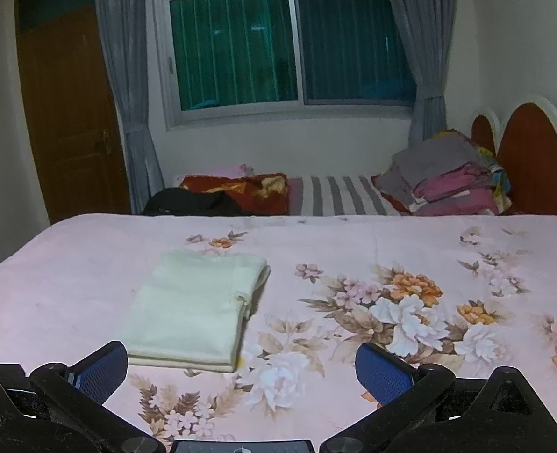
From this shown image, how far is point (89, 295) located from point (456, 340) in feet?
1.920

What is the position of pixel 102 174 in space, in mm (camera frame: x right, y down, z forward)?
(-1170, -373, 2096)

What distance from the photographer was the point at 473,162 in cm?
143.9

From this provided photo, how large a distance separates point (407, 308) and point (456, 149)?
141.6 centimetres

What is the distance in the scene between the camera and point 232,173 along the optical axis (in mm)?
2070

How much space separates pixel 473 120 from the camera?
1.845 m

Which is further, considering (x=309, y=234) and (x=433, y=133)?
(x=433, y=133)

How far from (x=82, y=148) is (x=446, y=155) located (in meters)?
2.212

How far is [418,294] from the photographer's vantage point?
506 mm

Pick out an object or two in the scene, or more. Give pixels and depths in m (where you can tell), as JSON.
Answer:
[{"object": "red headboard", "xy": [532, 153]}, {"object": "window", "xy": [289, 40]}, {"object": "door", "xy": [70, 115], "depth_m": 1.954}]

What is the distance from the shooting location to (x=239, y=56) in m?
1.949

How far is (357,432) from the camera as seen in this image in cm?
6.0

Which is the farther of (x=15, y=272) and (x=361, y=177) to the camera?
(x=361, y=177)

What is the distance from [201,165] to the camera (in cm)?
213.9

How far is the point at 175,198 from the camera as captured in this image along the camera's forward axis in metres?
1.392

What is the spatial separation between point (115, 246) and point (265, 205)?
0.817 m

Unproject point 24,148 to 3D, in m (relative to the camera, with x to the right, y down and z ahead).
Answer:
(-1.842, -0.636, 2.016)

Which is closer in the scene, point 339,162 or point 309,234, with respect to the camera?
point 309,234
